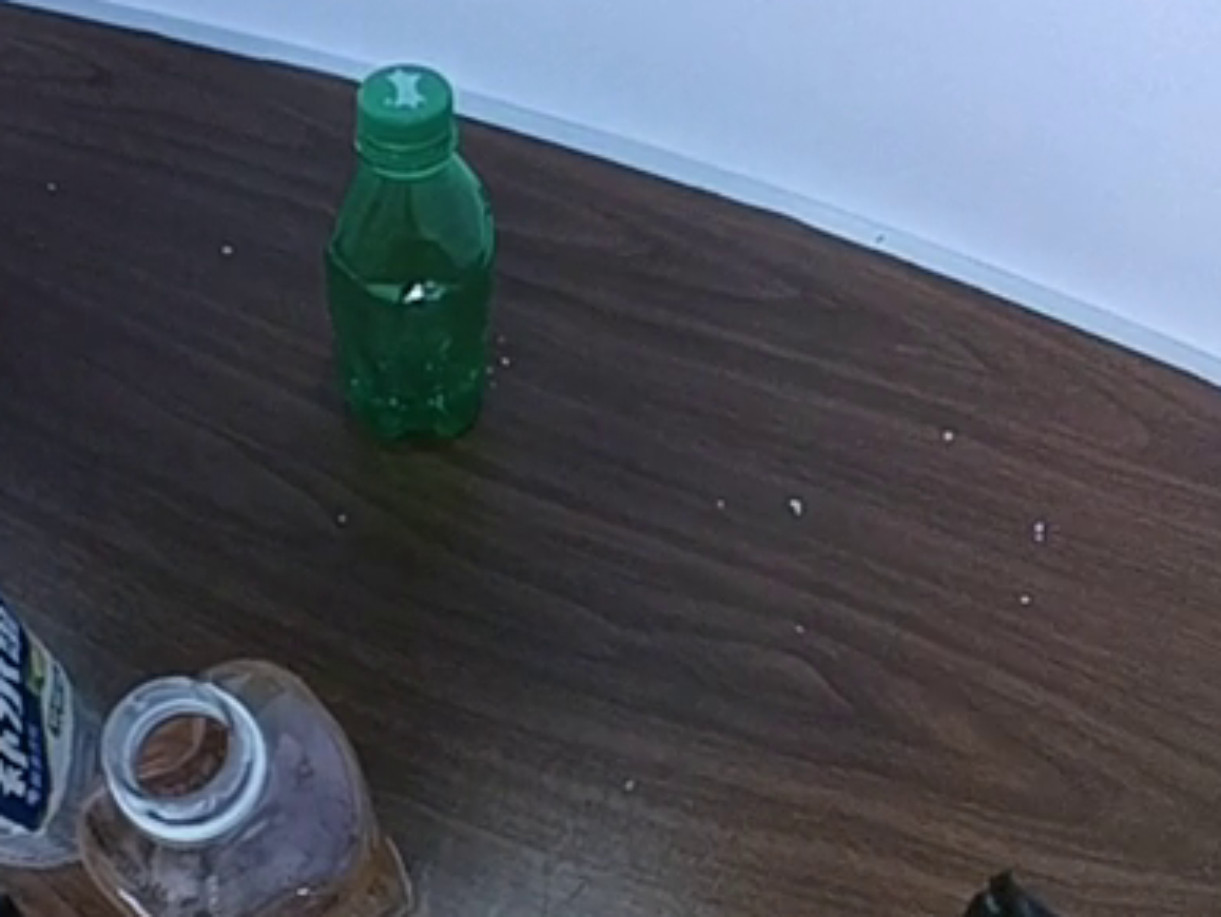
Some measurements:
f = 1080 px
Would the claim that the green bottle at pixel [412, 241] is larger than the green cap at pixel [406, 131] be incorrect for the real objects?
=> No
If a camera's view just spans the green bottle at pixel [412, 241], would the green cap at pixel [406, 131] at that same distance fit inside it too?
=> Yes
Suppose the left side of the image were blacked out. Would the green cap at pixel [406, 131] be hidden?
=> Yes
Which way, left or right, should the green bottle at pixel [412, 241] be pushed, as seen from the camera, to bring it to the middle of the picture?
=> Right
